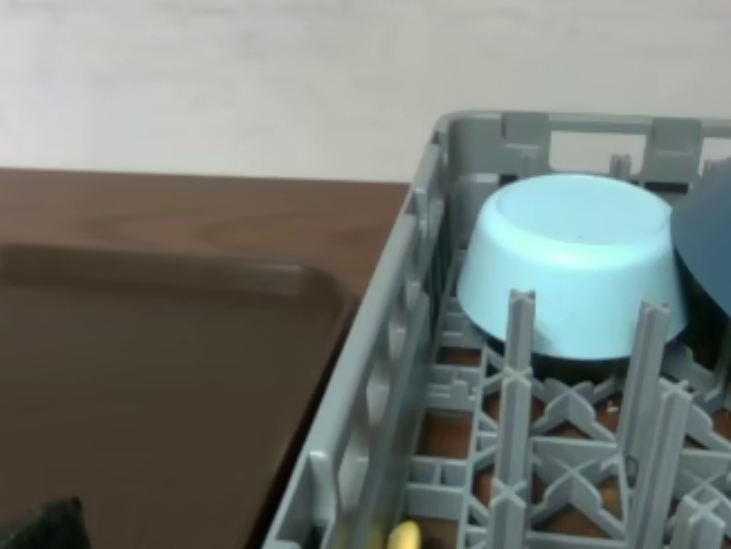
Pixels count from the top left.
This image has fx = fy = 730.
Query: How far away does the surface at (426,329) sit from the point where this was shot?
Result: ~0.366 m
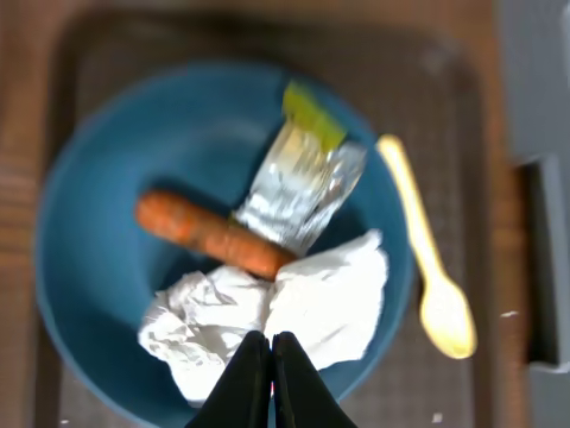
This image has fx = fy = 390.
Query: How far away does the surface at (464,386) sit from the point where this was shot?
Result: ~0.282 m
